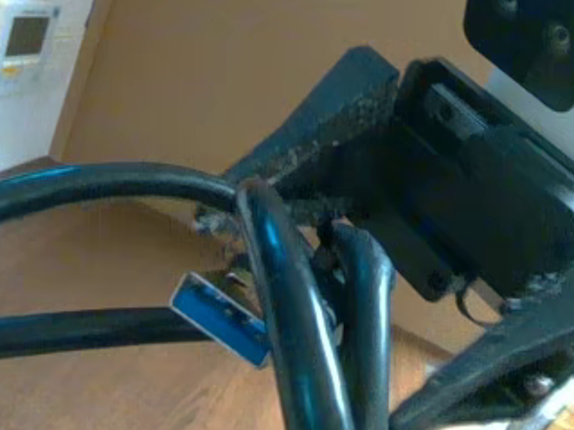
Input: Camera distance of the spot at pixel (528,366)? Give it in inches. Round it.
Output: Around 6 inches.
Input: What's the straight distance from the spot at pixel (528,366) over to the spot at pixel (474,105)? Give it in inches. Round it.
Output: Close to 4 inches.
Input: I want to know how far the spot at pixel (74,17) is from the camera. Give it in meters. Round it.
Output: Maybe 0.93 meters.
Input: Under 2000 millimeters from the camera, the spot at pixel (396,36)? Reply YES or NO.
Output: YES
